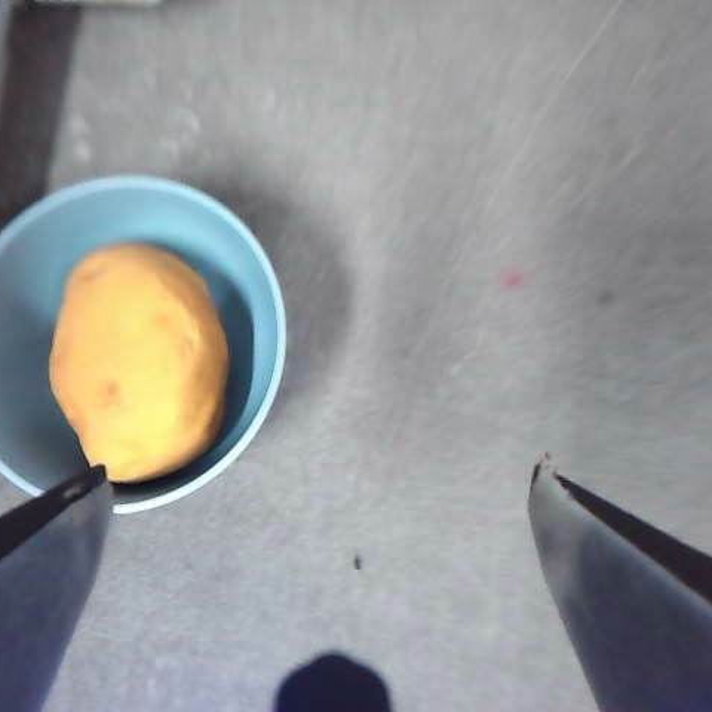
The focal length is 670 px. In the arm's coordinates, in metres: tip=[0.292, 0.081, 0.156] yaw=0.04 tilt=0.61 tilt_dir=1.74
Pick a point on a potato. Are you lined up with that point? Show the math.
Potato: pixel (140, 361)
Going straight down, the gripper lands at: (350, 499)
Gap right in the image ≈ -0.071 m
Gap up in the image ≈ 0.046 m
Image right, in the arm's axes = (cos(yaw), sin(yaw)) = (cos(0.04), sin(0.04)) = (0.999, 0.040)
Image up, in the arm's axes = (-sin(yaw), cos(yaw)) = (-0.040, 0.999)
Move = gap right * image right + gap up * image up = -0.071 * (0.999, 0.040) + 0.046 * (-0.040, 0.999) = (-0.073, 0.043) m
Goal = tip + move = (0.292, 0.081) + (-0.073, 0.043) = (0.219, 0.124) m
Length of the move = sqrt((-0.073)^2 + 0.043^2) = 0.085 m
Lined up (within 0.02 m)? 0.085 >= 0.02, so no
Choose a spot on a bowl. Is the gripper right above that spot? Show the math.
Bowl: pixel (2, 346)
Going straight down, the gripper lands at: (350, 499)
Gap right in the image ≈ -0.134 m
Gap up in the image ≈ 0.056 m
Image right, in the arm's axes = (cos(yaw), sin(yaw)) = (cos(0.04), sin(0.04)) = (0.999, 0.040)
Image up, in the arm's axes = (-sin(yaw), cos(yaw)) = (-0.040, 0.999)
Move = gap right * image right + gap up * image up = -0.134 * (0.999, 0.040) + 0.056 * (-0.040, 0.999) = (-0.136, 0.051) m
Goal = tip + move = (0.292, 0.081) + (-0.136, 0.051) = (0.156, 0.132) m
Length of the move = sqrt((-0.136)^2 + 0.051^2) = 0.145 m
Lined up (within 0.02 m)? 0.145 >= 0.02, so no
